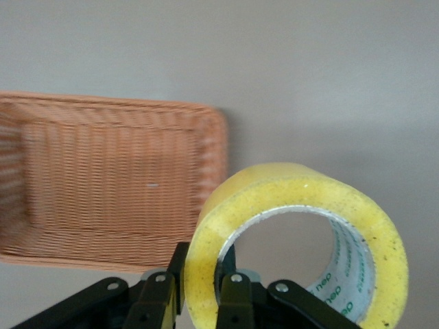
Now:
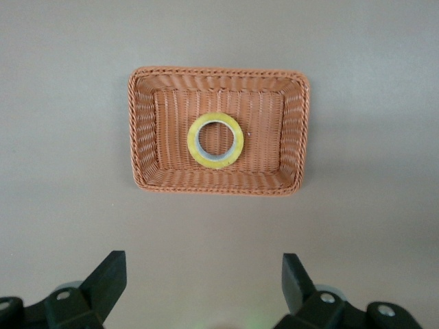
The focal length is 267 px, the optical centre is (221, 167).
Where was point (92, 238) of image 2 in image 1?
out of view
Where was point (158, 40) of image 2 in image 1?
[27, 54]
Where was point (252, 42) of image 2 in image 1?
[156, 61]
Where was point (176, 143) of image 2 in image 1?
[57, 193]
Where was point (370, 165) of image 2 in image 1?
[324, 231]
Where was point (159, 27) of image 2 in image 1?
[27, 36]
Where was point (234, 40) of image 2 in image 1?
[132, 57]
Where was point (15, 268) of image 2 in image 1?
out of view
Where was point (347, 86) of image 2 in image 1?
[289, 124]
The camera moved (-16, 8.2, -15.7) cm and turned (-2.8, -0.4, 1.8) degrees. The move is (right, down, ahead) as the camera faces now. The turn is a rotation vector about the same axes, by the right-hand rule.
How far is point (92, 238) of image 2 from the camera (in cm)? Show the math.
Match in image 1: out of view, so can't triangulate
Depth ≈ 63.9 cm
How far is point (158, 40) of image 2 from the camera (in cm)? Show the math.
Match in image 1: (27, 54)
Lens distortion: small
Corrected for the turn = (27, 54) rotated by (2.8, 0.4, -1.8) degrees = (22, 45)
Disparity in x = 22 - 158 = -136 px
Pixels from centre = 22 - 221 = -199 px
Depth = (focal length * move right - pixels from centre * move ahead) / disparity = (267 * (-16) - (-199) * (-15.7)) / (-136) = (-4272 - 3124.3) / (-136) = -7396.3 / (-136) = 54.4 cm
